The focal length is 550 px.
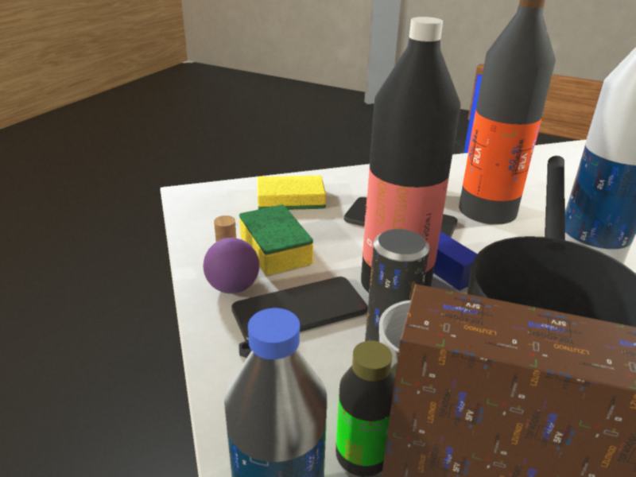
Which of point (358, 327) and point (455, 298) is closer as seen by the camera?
point (455, 298)

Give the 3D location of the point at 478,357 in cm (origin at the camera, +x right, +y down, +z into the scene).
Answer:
(9.1, 6.7, 31.5)

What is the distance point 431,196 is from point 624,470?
1.060ft

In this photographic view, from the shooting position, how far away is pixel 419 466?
1.241ft

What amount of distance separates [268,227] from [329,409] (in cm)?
27.7

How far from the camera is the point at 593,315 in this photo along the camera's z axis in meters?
0.615

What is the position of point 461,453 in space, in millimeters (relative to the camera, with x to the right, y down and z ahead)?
(93, 139, 359)

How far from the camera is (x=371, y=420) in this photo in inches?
16.83

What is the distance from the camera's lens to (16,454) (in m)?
1.516

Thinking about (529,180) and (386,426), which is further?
(529,180)

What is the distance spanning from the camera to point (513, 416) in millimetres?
329

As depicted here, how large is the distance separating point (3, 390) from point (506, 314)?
1.785 meters

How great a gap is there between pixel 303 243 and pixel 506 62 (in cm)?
34.4

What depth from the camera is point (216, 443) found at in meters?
0.491

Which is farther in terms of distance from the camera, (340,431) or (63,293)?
(63,293)

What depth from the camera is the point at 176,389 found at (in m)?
1.721

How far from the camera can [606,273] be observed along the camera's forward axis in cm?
58.8

